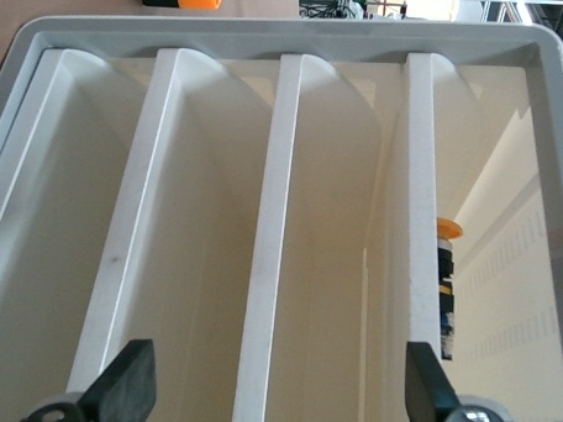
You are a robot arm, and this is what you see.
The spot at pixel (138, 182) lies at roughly 9.0 in from the camera.
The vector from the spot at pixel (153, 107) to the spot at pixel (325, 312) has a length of 13.0 in.
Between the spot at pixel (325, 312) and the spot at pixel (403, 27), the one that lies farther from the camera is the spot at pixel (325, 312).
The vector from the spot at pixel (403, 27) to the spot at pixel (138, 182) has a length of 6.0 in.
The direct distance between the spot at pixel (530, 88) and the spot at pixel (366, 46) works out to 3.5 in.
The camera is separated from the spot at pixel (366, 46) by 9.8 in.
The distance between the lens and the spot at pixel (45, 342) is 10.5 in.
